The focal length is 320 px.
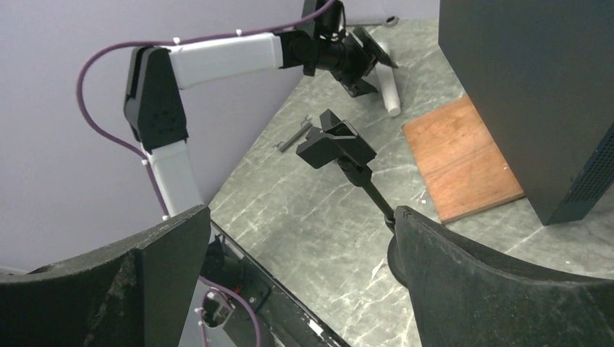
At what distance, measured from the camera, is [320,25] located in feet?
1.795

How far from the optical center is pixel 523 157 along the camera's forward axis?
0.409 m

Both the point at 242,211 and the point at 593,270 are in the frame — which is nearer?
the point at 593,270

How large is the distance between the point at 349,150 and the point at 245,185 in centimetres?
60.3

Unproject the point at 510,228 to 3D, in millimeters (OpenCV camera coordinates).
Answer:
(279, 79, 438)

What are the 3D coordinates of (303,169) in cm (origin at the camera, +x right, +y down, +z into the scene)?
(-2.2, -0.6, 72.1)

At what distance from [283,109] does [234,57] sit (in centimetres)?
44.0

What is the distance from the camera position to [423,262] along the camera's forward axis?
4.28 inches

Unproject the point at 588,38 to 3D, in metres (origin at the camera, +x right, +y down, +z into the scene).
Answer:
(0.228, -0.111, 0.257)

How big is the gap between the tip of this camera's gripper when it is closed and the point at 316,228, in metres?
0.475

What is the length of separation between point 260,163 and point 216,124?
156 mm

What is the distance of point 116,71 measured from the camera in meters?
0.639

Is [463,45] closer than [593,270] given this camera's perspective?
No

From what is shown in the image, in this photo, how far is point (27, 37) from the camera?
538mm

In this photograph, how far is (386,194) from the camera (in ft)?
1.875

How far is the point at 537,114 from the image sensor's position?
355 mm

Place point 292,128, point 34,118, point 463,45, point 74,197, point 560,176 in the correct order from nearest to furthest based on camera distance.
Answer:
point 560,176, point 463,45, point 34,118, point 74,197, point 292,128

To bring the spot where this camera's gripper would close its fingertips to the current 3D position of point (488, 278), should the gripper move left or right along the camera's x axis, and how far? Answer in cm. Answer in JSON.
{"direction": "right", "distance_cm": 4.5}

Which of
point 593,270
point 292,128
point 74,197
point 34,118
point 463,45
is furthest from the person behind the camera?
point 292,128

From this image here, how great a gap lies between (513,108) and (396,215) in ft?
1.176

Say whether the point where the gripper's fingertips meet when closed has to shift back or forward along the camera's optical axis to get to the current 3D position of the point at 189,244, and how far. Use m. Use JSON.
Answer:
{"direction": "back", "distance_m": 0.024}

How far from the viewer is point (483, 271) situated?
0.237 feet

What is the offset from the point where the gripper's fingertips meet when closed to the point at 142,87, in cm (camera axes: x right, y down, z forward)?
(-20.8, -12.4, 24.1)

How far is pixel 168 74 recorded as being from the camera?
40.3cm

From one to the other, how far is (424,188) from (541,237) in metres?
0.178

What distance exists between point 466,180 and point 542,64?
0.210 metres

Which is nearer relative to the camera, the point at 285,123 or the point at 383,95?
the point at 383,95
